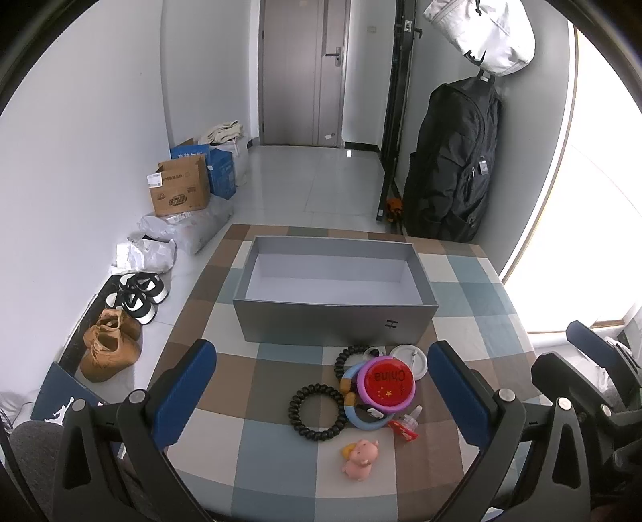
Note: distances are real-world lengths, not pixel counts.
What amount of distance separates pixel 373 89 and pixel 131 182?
7.140 ft

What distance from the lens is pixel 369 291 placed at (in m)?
0.295

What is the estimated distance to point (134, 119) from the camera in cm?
69.3

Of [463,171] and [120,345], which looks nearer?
[463,171]

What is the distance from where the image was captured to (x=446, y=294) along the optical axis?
11.77 inches

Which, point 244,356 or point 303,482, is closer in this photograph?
point 303,482

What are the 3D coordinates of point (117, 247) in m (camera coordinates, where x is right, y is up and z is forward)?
(-0.839, 0.110, 0.768)

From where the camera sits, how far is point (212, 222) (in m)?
1.045

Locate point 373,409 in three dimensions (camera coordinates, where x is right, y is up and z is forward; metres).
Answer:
(0.042, -0.106, 0.170)

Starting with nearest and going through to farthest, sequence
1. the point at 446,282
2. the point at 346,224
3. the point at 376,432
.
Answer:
1. the point at 376,432
2. the point at 446,282
3. the point at 346,224

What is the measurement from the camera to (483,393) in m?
0.064

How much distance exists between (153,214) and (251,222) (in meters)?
0.513

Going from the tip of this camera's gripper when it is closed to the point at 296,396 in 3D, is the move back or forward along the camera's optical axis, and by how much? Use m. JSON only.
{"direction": "forward", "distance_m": 0.062}

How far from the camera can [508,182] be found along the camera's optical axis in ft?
1.288

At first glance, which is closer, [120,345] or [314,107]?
[120,345]

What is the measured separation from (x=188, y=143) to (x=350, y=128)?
63.57 inches

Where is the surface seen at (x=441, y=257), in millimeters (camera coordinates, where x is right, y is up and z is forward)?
(192, 27, 358)

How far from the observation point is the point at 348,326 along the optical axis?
21.7 centimetres

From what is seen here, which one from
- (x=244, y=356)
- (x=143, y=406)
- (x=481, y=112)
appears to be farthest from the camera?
(x=481, y=112)

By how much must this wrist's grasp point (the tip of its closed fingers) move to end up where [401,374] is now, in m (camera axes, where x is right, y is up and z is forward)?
(0.068, -0.048, 0.055)

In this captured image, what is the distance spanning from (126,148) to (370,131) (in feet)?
7.109

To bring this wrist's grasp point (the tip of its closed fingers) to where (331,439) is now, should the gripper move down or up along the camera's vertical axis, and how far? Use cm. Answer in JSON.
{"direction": "down", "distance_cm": 10.1}

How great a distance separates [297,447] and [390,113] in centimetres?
234.7

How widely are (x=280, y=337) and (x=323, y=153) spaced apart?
2.254 meters

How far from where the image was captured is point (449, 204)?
1.634 ft

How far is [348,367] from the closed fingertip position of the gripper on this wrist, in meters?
0.111

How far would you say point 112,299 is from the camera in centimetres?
69.1
